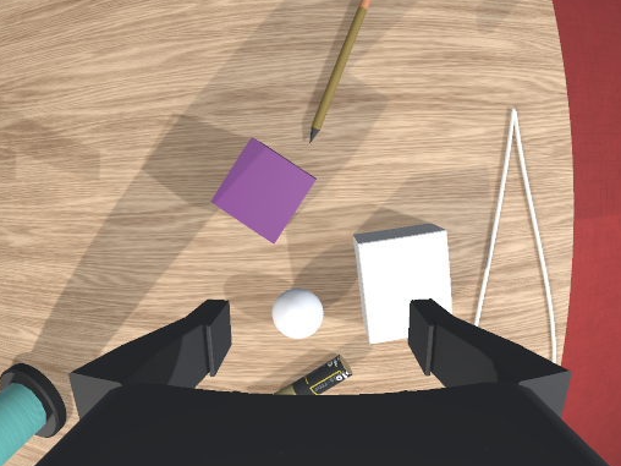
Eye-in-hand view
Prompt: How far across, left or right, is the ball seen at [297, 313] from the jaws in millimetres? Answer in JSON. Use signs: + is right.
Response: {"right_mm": -16}

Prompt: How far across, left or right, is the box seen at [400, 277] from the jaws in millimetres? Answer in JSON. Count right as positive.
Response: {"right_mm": 58}

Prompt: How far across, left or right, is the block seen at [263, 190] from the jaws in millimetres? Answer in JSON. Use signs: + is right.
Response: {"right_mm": -37}

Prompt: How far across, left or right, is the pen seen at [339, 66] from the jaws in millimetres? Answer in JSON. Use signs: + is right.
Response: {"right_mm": 16}

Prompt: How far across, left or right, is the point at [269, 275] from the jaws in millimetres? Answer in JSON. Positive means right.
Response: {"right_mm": -41}

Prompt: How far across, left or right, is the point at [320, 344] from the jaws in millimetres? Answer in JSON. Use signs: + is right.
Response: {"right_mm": 1}

